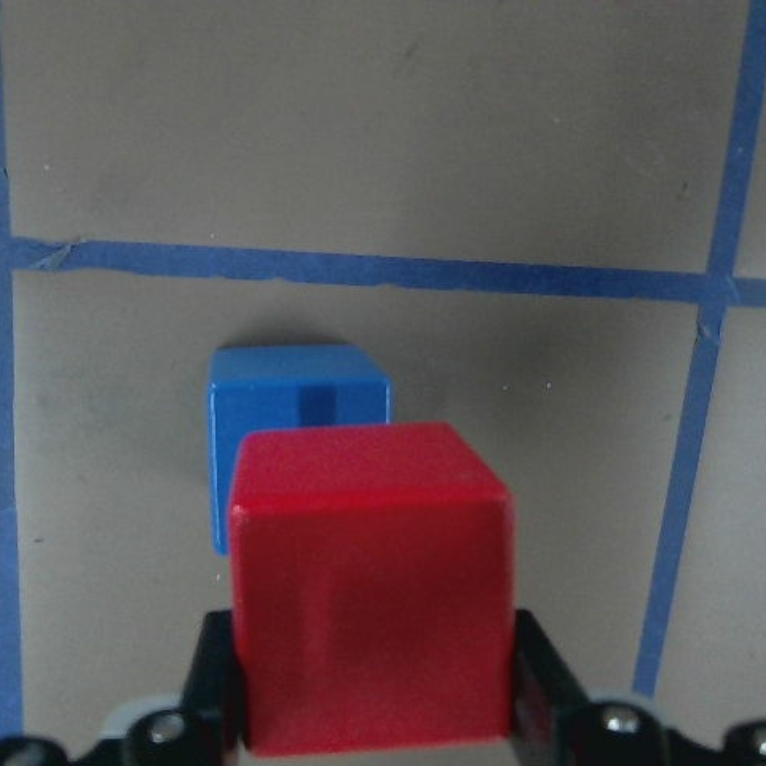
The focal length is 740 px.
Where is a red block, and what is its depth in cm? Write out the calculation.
Position in the image: (371, 530)
Opposite edges: (234, 594), (511, 581)
Apparent span = sqrt((511 - 234)**2 + (594 - 581)**2) = 277 px
Actual span ~ 4.8 cm
Distance = focal length * actual span / apparent span = 740 * 4.8 / 277 = 12.8 cm
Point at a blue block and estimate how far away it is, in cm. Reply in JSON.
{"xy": [265, 386], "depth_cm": 19.5}
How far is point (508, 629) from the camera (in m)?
0.132
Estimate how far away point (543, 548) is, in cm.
26.9
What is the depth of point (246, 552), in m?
0.126
